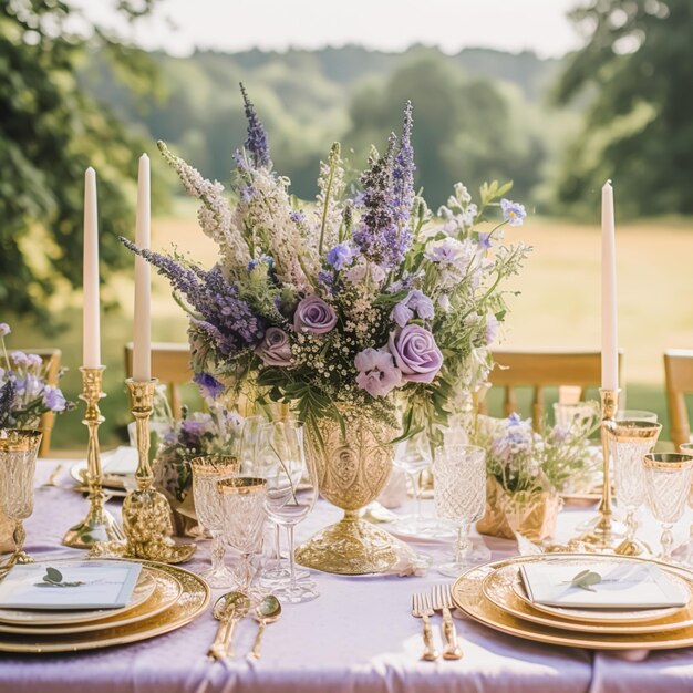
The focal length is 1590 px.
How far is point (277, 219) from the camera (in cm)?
179.0
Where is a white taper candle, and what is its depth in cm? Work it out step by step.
Location: (142, 278)
Edges: (142, 380), (144, 154)
Apparent size = sqrt((144 - 142)^2 + (380 - 154)^2) = 226 px
Real size: about 26.7 cm
Distance = focal length * real size / apparent size = 1590 * 26.7 / 226 = 187.8 cm
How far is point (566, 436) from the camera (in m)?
1.98
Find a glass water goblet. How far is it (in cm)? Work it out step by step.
Location: (287, 494)
Edges: (282, 421), (298, 602)
Apparent size = sqrt((298 - 282)^2 + (602 - 421)^2) = 182 px
Real size: about 20.1 cm
Distance = focal length * real size / apparent size = 1590 * 20.1 / 182 = 175.6 cm
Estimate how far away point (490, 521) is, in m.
1.95
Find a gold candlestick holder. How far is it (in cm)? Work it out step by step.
Location: (145, 498)
Edges: (136, 381), (150, 558)
Apparent size = sqrt((150 - 136)^2 + (558 - 381)^2) = 178 px
Real size: about 20.7 cm
Distance = focal length * real size / apparent size = 1590 * 20.7 / 178 = 184.9 cm
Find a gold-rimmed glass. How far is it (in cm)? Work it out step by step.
Location: (631, 473)
Edges: (629, 555), (632, 420)
Apparent size = sqrt((632 - 629)^2 + (555 - 420)^2) = 135 px
Real size: about 15.7 cm
Distance = focal length * real size / apparent size = 1590 * 15.7 / 135 = 184.9 cm
